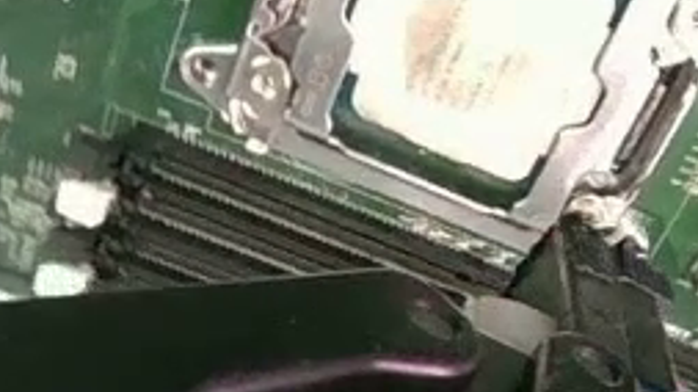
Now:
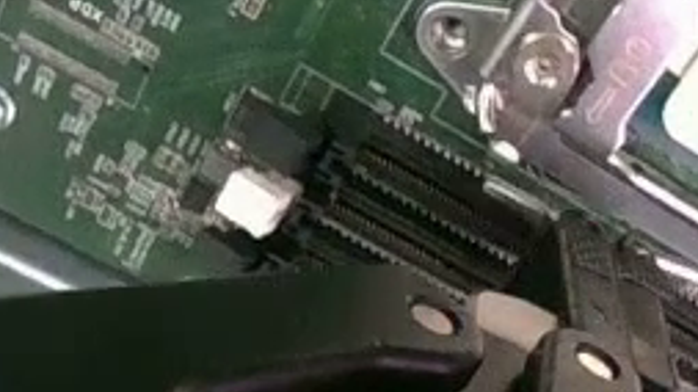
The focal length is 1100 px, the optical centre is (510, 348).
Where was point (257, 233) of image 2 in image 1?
[92, 225]
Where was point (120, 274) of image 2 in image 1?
[17, 274]
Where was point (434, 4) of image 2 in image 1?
[189, 50]
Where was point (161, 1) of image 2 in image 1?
[6, 74]
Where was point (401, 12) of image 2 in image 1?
[169, 59]
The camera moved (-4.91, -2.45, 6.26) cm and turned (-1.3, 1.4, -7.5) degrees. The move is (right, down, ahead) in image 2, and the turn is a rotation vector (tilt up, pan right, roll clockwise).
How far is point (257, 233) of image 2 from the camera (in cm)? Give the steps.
Match in image 1: (92, 225)
Lens distortion: small
Without the rotation = (92, 225) rotated by (1.3, -1.4, 7.5) degrees = (81, 142)
Disparity in x = 81 - 257 = -176 px
Pixels from centre = 81 - 510 = -429 px
Depth = (focal length * move right - pixels from centre * move ahead) / disparity = (1100 * (-4.91) - (-429) * 6.26) / (-176) = (-5401 - (-2685.54)) / (-176) = -2715.46 / (-176) = 15.4 cm
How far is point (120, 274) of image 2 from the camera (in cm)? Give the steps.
Match in image 1: (17, 274)
Lens distortion: small
Without the rotation = (17, 274) rotated by (1.3, -1.4, 7.5) degrees = (-1, 182)
Disparity in x = -1 - 120 = -121 px
Pixels from centre = -1 - 510 = -511 px
Depth = (focal length * move right - pixels from centre * move ahead) / disparity = (1100 * (-4.91) - (-511) * 6.26) / (-121) = (-5401 - (-3198.86)) / (-121) = -2202.14 / (-121) = 18.2 cm
